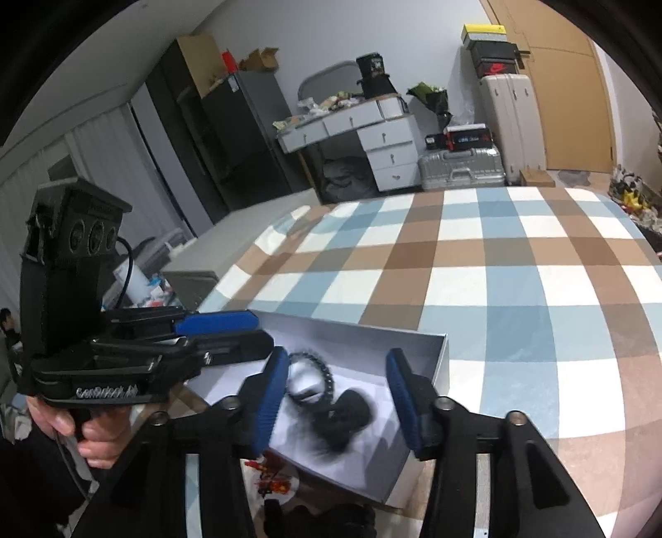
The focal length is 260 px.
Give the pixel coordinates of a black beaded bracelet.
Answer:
[314, 373]

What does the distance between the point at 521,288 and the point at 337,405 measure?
20.6cm

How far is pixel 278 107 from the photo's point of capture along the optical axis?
1.733 meters

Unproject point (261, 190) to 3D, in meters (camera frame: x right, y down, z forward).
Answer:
(-0.654, -0.830, 2.007)

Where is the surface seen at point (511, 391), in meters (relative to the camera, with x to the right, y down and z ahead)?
(0.125, 0.075, 0.141)

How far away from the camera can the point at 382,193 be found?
1.721 meters

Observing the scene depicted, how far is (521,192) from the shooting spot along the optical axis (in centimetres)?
34.9

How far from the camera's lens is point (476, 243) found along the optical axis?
11.41 inches

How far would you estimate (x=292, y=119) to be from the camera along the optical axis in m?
1.694

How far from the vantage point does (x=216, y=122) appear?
1.656 metres

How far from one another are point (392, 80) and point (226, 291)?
6.388 feet

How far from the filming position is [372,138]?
142.4 centimetres

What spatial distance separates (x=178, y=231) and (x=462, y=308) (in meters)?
1.884

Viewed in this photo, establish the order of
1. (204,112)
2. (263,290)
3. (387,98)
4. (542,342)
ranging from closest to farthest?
1. (542,342)
2. (263,290)
3. (387,98)
4. (204,112)

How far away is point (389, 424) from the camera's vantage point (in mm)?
162

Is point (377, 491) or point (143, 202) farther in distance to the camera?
point (143, 202)

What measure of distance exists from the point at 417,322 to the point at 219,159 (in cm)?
251.0

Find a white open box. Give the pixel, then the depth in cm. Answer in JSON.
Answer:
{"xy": [442, 363], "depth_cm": 12.2}

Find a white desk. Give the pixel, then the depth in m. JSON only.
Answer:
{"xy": [371, 124], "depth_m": 1.364}

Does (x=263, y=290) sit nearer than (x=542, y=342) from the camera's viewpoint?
No
